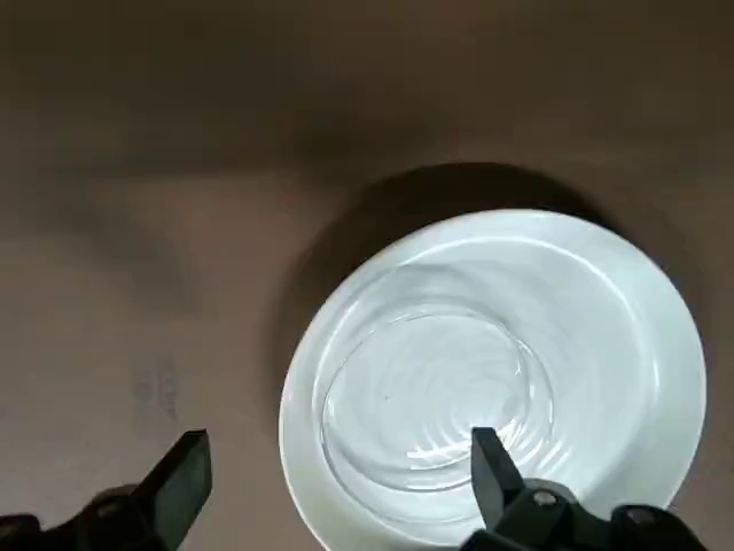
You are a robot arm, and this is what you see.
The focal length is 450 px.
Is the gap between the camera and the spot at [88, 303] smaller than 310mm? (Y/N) Y
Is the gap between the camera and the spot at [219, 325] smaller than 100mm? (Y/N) N
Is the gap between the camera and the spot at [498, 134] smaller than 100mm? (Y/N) N
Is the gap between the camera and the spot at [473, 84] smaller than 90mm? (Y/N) N
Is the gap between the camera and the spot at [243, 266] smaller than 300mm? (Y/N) Y
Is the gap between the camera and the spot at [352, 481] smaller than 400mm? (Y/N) Y
